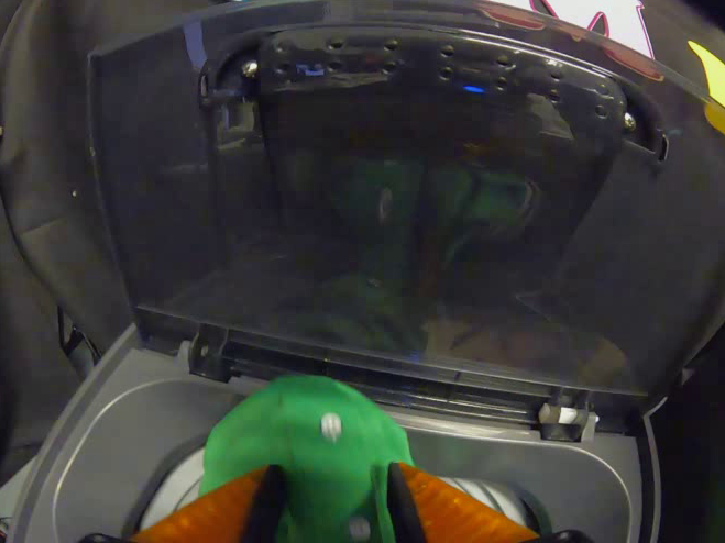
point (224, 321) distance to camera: 8.3 in
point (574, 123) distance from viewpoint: 4.7 in
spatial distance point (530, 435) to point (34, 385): 42.4 in
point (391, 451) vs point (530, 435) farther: Point (530, 435)
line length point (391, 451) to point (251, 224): 5.5 in
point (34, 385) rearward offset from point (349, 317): 16.0 in
